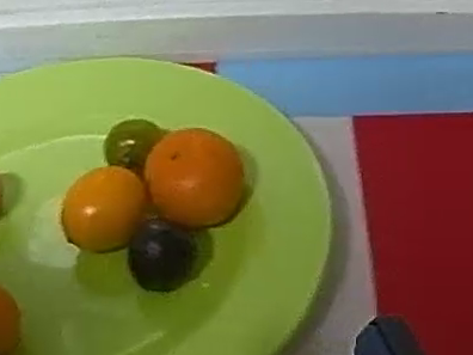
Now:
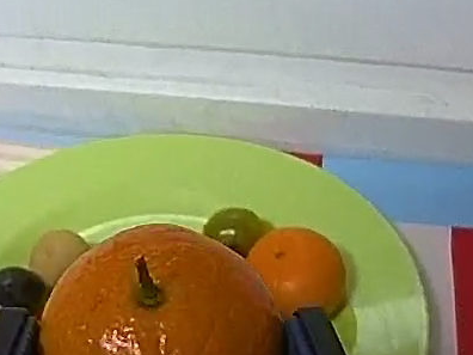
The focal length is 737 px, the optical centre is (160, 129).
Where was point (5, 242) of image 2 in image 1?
out of view
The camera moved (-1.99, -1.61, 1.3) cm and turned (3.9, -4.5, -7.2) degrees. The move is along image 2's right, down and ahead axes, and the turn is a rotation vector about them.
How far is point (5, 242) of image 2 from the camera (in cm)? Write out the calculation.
Same point in image 1: out of view, so can't triangulate
Depth by eye ~ 32.9 cm
